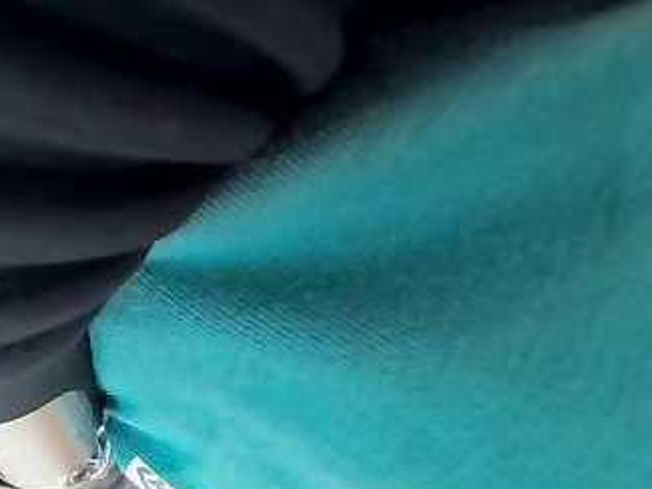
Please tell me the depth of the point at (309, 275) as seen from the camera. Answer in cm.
7.4
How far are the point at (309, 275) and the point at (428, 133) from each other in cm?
2.2
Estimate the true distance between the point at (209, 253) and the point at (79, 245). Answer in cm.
1.7
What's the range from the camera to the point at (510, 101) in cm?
7.4
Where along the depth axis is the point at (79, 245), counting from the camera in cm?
6.1
